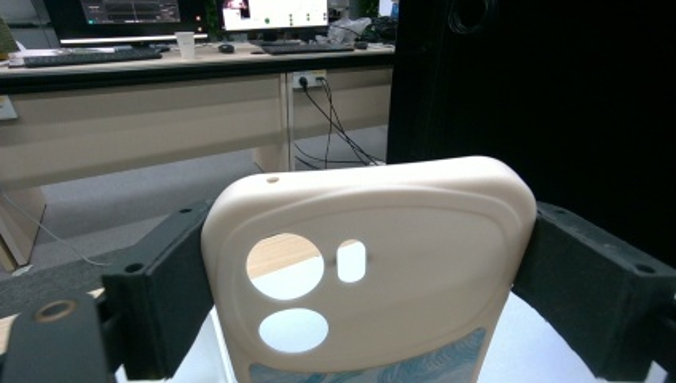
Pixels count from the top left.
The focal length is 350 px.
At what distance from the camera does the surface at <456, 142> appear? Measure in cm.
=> About 142.7 centimetres
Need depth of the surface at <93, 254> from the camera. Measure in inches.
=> About 58.3 inches
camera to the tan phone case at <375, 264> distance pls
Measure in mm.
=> About 84 millimetres
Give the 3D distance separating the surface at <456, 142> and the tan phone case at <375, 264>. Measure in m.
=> About 1.444 metres
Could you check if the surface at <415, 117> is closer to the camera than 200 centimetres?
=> Yes
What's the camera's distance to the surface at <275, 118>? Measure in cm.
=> About 171.0 centimetres
